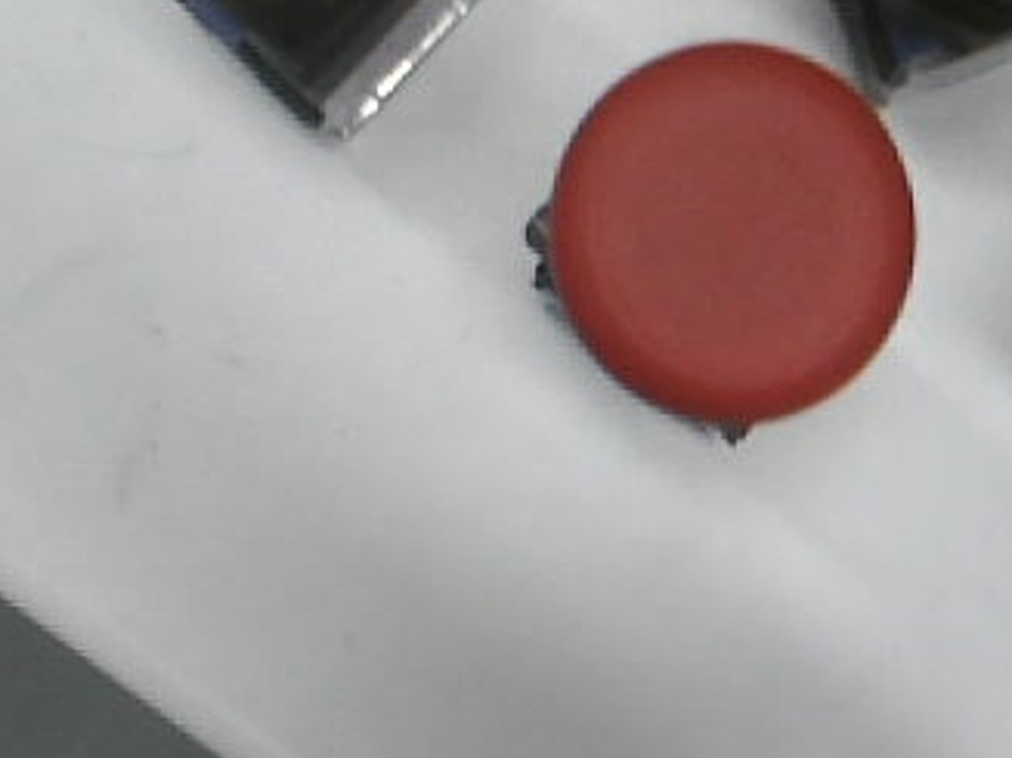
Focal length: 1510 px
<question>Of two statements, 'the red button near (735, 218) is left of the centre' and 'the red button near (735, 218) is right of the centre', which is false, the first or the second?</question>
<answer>the first</answer>
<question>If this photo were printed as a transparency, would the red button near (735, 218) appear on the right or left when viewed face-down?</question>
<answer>left</answer>
